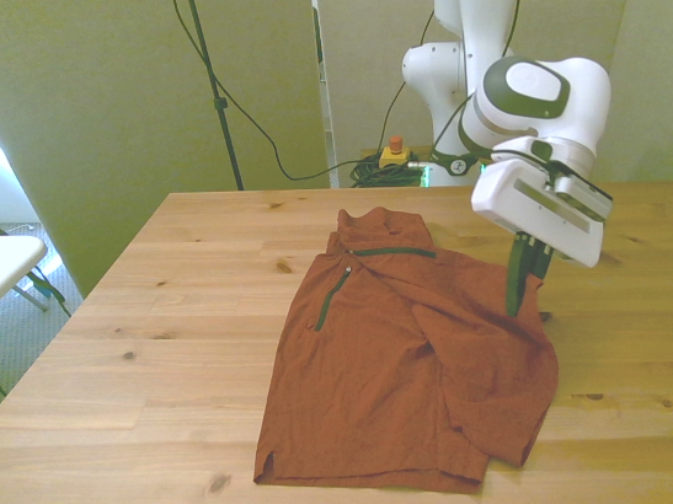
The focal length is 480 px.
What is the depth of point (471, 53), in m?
0.731
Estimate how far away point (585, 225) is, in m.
0.618
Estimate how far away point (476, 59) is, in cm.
73.0
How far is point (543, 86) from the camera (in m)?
0.585
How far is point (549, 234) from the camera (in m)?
0.587
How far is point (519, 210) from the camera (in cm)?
56.9
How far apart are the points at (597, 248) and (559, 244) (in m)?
0.065
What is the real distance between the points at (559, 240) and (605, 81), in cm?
21.4
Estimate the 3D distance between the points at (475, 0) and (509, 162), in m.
0.288
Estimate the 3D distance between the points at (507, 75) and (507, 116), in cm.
4.9
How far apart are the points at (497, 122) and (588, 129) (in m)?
0.110
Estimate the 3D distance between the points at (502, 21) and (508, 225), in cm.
33.2
